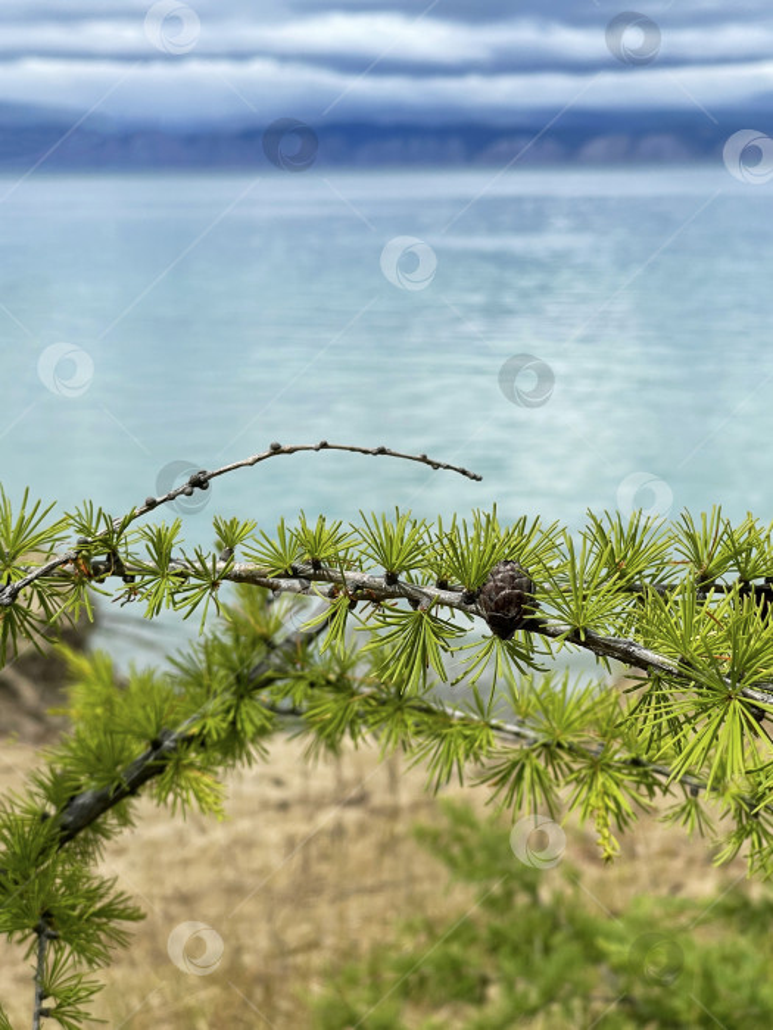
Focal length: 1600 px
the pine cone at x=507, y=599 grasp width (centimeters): 2.0
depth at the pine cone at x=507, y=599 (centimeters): 56.0
